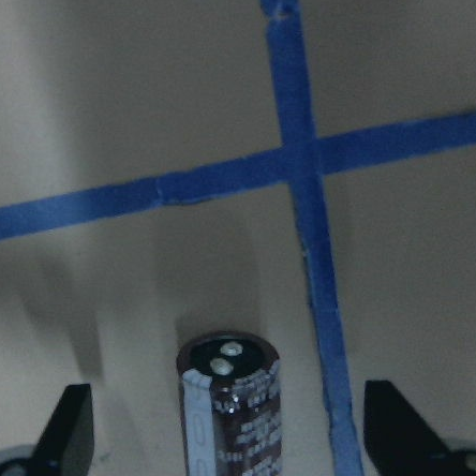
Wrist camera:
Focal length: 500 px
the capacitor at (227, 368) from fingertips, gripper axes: right: 0mm, up: 14mm, back: 8mm
